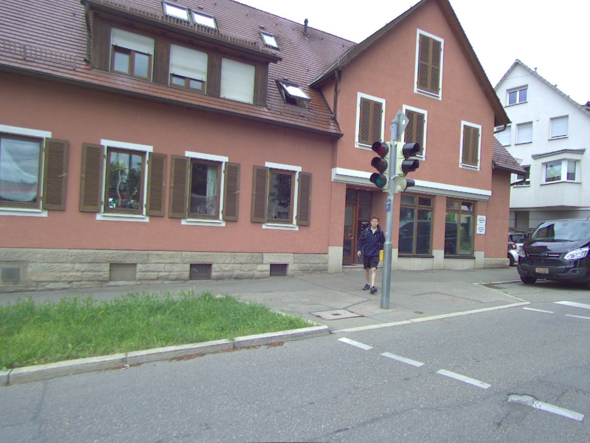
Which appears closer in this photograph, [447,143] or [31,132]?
[31,132]

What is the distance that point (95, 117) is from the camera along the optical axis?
27.4 feet

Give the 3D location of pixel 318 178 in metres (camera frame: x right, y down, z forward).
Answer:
(0.70, -1.26, 11.17)

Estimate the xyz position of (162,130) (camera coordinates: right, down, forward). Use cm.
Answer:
(-329, -217, 900)

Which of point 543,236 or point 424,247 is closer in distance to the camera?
point 543,236

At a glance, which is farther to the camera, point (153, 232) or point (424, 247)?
point (424, 247)

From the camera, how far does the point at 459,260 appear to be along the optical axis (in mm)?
14192

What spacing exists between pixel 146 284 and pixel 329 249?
551 cm

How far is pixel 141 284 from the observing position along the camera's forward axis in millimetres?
8350

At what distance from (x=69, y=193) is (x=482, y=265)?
1432 centimetres

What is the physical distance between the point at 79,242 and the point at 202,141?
373cm

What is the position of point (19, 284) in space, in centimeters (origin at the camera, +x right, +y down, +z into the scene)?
(-584, 127, 762)

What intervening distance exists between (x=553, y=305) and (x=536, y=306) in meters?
0.49

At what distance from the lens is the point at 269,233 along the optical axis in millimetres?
10420

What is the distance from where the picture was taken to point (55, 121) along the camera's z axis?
26.0ft

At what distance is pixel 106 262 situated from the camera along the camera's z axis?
850cm

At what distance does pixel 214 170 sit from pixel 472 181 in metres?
10.1

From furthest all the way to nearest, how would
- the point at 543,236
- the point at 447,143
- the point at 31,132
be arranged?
the point at 447,143
the point at 543,236
the point at 31,132

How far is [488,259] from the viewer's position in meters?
15.0

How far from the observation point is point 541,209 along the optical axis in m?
23.6

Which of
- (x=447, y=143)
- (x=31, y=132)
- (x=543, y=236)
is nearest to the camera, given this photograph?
(x=31, y=132)

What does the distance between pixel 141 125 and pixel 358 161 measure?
6.41 meters

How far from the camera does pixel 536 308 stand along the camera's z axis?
689 cm
